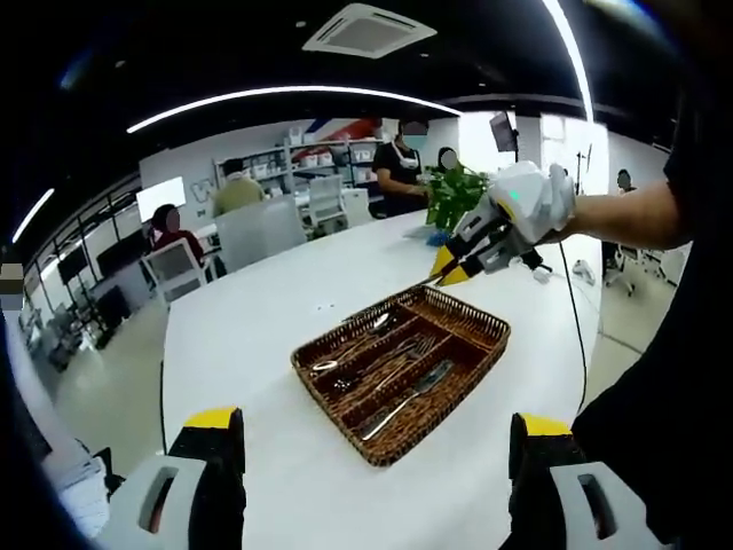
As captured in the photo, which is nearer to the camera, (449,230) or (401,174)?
(449,230)

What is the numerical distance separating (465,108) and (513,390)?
632.0 centimetres

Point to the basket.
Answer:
(340,413)

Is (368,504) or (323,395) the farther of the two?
(323,395)

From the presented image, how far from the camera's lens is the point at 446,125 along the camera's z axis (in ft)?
15.958

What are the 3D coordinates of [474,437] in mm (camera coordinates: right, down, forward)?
(137, 204, 294)

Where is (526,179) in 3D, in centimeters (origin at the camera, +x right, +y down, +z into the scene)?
(12.8, -10.5, 16.8)

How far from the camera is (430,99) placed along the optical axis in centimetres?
397.6

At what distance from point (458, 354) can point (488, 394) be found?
9.8 cm

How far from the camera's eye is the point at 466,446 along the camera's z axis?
28.3 centimetres

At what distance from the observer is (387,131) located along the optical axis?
5.061m

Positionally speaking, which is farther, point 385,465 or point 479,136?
point 479,136

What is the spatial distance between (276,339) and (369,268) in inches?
15.76

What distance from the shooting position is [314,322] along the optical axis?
57.1cm

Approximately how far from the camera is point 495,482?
0.225 m

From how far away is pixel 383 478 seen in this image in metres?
0.257

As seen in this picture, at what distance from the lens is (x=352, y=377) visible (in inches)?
16.11

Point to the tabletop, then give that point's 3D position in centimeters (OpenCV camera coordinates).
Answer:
[252, 332], at (-32.6, 8.9, 54.8)

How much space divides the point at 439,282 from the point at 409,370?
156 millimetres
